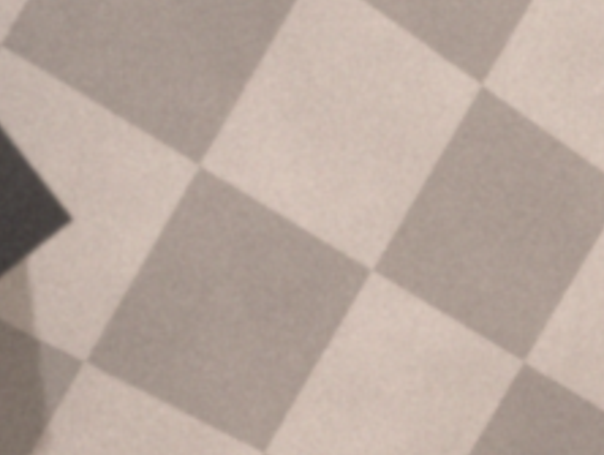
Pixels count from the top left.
The z-distance from the camera to the point at (589, 14) is 18.8 cm.
The z-distance from the camera to the point at (602, 382) is 20.4 cm.
The z-distance from the camera to the point at (447, 134) is 18.2 cm.
